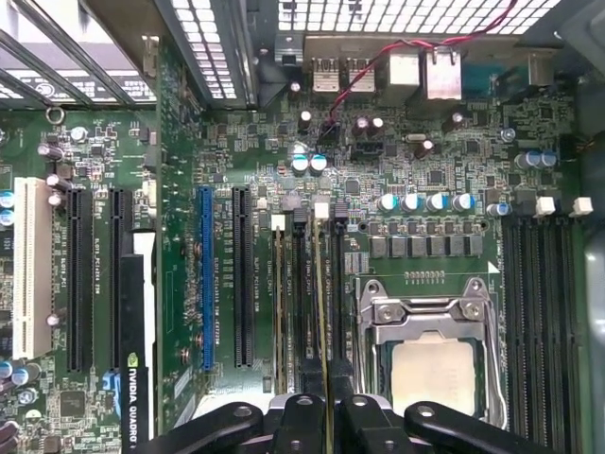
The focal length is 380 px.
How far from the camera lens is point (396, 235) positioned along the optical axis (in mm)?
198

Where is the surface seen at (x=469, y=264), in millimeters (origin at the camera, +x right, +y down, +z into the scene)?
(90, 17, 200)

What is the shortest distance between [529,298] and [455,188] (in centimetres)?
7.1

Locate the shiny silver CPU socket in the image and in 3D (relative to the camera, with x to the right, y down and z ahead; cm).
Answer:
(431, 345), at (6.7, 5.8, 19.0)

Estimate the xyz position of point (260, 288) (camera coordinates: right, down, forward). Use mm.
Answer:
(-21, 29, 193)

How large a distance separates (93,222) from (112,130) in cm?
4.8

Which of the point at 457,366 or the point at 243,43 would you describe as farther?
the point at 457,366

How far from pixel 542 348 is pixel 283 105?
0.623 feet

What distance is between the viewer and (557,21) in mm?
156

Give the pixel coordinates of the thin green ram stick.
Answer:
[323, 331]

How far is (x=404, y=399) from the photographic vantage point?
189mm

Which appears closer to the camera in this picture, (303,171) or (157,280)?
(157,280)

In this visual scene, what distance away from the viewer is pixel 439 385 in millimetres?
189

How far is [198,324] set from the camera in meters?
0.17

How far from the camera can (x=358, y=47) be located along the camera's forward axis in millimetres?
172

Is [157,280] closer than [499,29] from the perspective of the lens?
Yes

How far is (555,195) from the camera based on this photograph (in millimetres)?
201

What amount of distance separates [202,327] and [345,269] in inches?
3.03

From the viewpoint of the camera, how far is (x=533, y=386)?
197 millimetres
